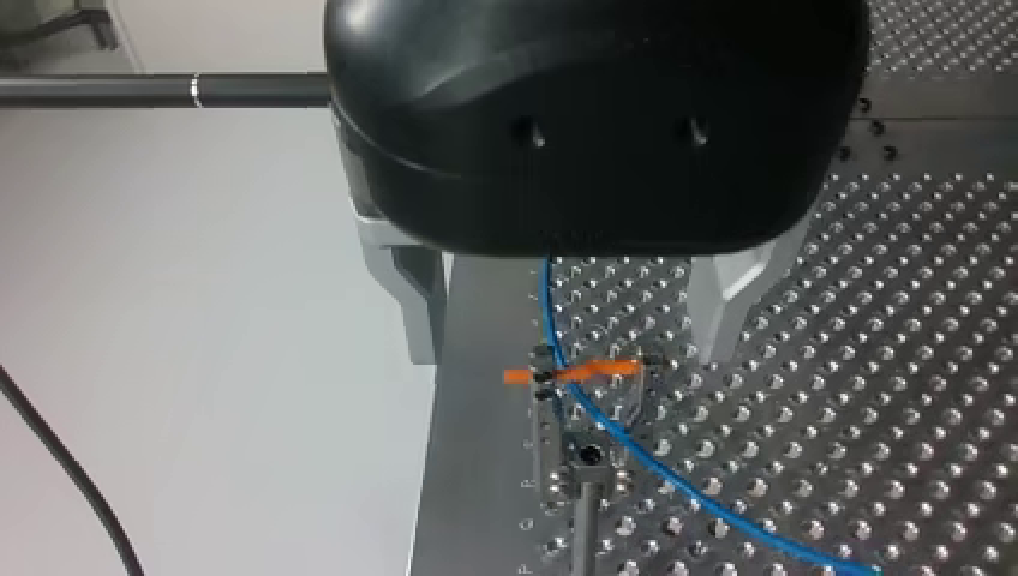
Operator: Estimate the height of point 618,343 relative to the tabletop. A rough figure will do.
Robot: 0 centimetres
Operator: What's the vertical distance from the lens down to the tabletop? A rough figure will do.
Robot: 30 centimetres
